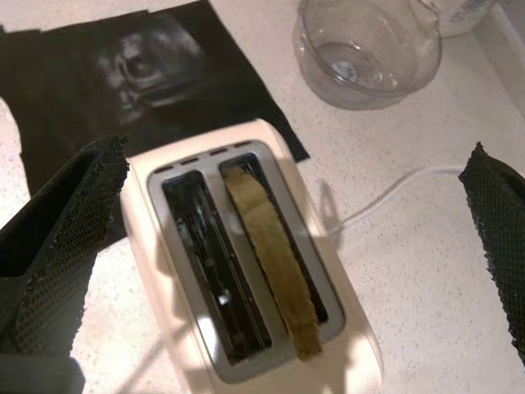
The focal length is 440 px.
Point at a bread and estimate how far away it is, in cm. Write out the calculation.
Location: (271, 255)
Opposite edges: (239, 168), (317, 354)
Size in the image = √((317 − 239)² + (354 − 168)²) = 202 px
Actual size ≈ 11.7 cm
Depth = focal length × actual size ÷ size in the image = 440 × 11.7 ÷ 202 = 25.5 cm
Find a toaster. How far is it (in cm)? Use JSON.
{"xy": [252, 316], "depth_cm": 25.7}
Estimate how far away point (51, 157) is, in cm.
45.4
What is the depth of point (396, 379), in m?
0.454
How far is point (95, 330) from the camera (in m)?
0.422
